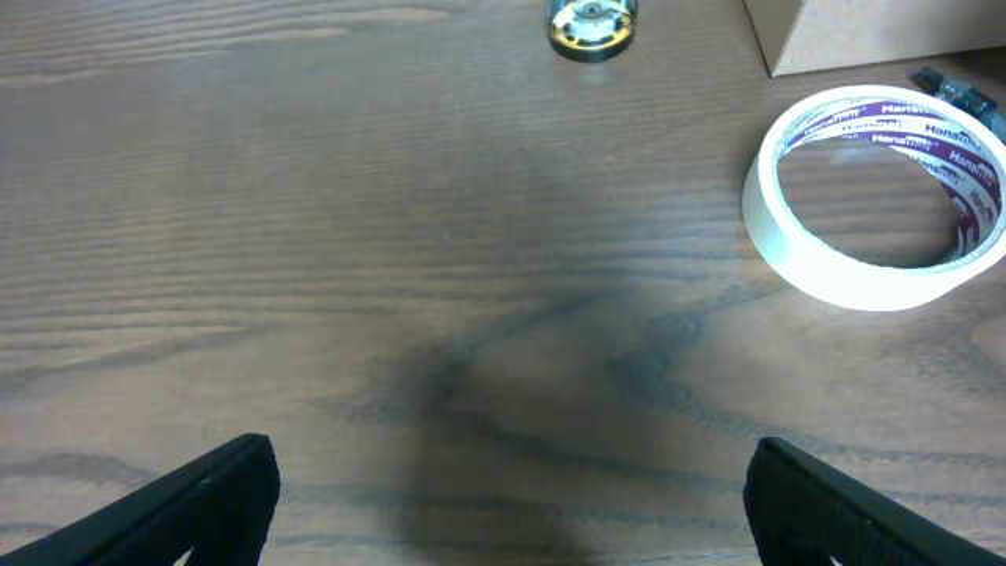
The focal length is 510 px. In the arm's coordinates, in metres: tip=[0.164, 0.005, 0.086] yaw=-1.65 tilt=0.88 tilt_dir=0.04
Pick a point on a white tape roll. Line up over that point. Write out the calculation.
White tape roll: at (892, 117)
Going straight down, the gripper lands at: (539, 487)
Gap right in the picture: about 0.148 m
Gap up in the picture: about 0.140 m
Picture right, in the arm's axes = (cos(yaw), sin(yaw)) = (cos(-1.65), sin(-1.65)) = (-0.079, -0.997)
Picture up, in the arm's axes = (-sin(yaw), cos(yaw)) = (0.997, -0.079)
Move = gap right * picture right + gap up * picture up = 0.148 * (-0.079, -0.997) + 0.140 * (0.997, -0.079) = (0.128, -0.159) m
Goal = tip + move = (0.164, 0.005) + (0.128, -0.159) = (0.292, -0.154) m
Distance to move = sqrt(0.128^2 + (-0.159)^2) = 0.204 m
Already lined up (within 0.02 m)? 0.204 >= 0.02, so no
